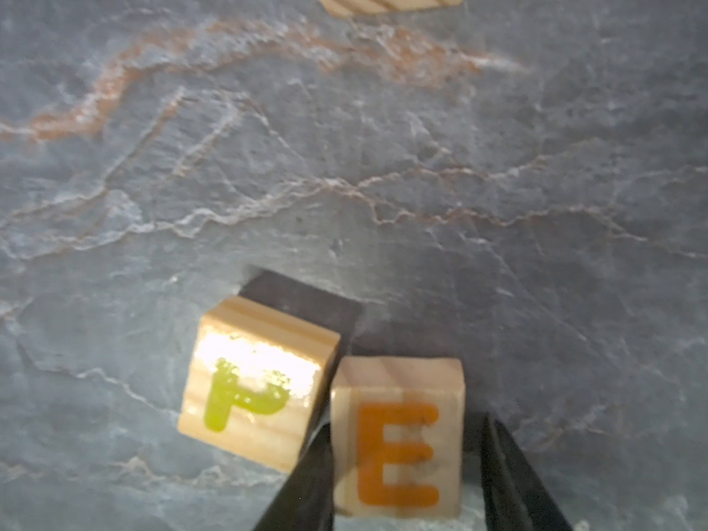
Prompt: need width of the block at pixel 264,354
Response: I'd put it at 3.0 cm.

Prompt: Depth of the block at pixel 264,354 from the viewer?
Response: About 8.3 cm.

